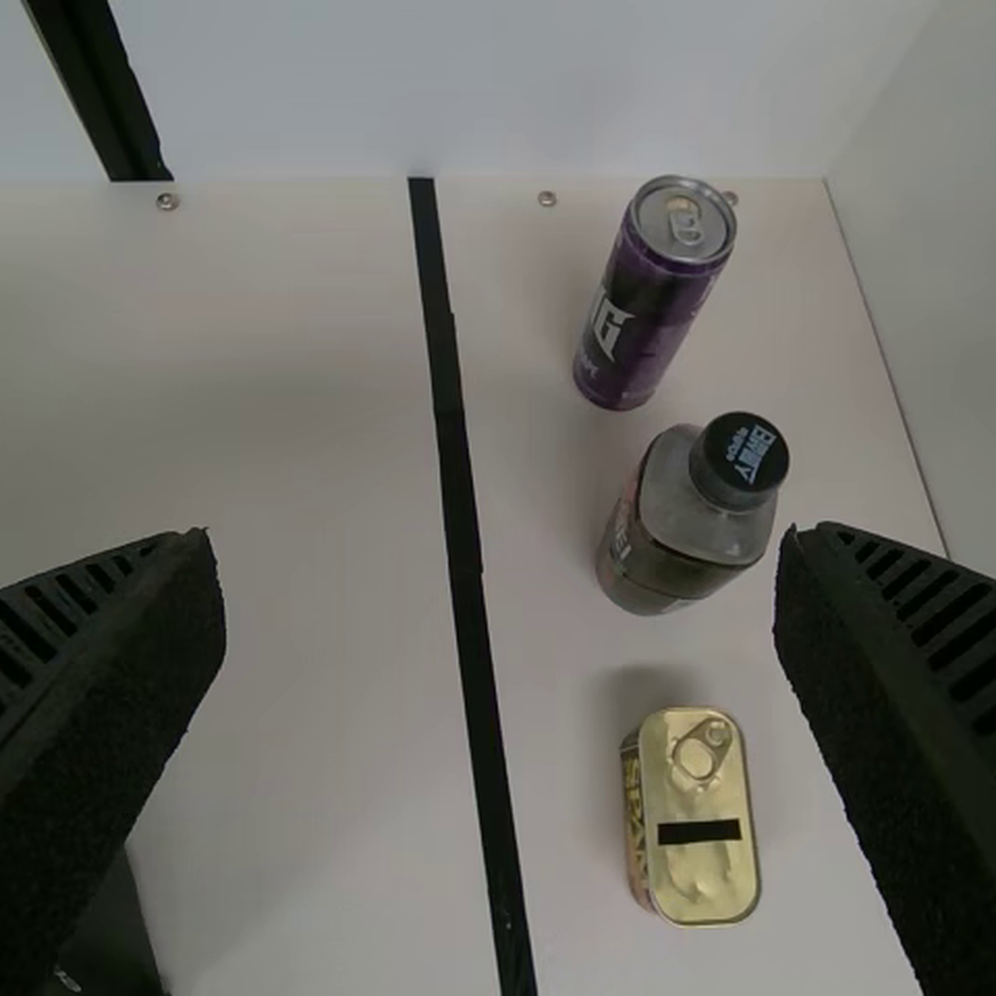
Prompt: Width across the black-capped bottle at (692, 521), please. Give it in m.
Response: Somewhere near 0.068 m.

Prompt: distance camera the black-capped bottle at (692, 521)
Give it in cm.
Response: Estimated at 36.7 cm.

